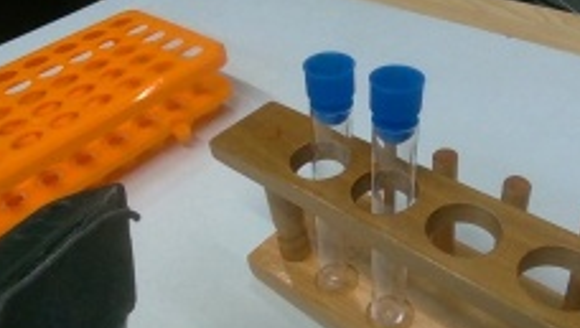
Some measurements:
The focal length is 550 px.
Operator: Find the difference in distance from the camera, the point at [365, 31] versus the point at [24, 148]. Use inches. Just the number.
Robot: 5.7
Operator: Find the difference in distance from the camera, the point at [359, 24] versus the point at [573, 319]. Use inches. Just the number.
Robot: 13.0
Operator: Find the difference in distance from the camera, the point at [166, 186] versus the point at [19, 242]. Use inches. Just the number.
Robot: 10.7
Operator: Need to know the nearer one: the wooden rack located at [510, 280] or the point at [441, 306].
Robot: wooden rack located at [510, 280]
